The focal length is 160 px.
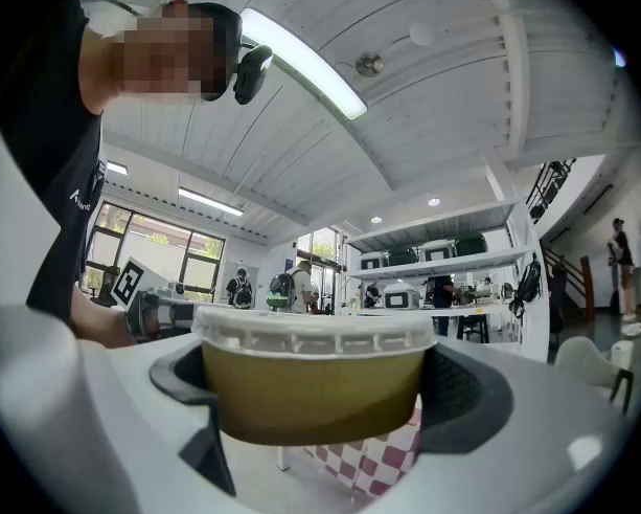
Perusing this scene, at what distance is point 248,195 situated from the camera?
8.281 ft

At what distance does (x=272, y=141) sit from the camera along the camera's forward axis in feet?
5.643

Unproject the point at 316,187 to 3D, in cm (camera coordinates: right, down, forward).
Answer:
(-6.9, -116.8, 253.7)

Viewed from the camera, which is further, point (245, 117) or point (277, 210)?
point (277, 210)

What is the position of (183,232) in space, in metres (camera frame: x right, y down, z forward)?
(-3.287, -0.573, 3.060)

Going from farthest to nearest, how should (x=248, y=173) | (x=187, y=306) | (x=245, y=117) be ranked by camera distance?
(x=248, y=173), (x=245, y=117), (x=187, y=306)

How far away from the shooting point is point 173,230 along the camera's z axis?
2.889 metres

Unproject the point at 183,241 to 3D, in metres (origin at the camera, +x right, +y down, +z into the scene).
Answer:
(-3.267, -0.369, 3.055)

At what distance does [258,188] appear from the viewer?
101.23 inches

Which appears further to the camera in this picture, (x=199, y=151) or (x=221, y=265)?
(x=221, y=265)

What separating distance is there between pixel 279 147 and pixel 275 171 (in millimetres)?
451

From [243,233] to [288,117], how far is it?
3204 millimetres

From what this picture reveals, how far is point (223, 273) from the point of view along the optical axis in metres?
3.550

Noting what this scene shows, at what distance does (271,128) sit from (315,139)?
1.825ft

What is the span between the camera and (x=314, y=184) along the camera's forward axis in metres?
2.476

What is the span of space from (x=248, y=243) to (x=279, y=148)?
9.492 ft

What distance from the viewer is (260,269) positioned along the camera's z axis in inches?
167.75

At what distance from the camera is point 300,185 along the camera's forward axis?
98.59 inches

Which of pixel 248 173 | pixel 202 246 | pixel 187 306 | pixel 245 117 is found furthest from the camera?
pixel 202 246

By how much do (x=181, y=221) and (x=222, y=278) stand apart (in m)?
1.715

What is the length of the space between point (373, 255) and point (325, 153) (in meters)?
1.528

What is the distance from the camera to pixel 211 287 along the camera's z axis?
11.281 ft

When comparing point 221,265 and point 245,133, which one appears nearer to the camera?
point 245,133
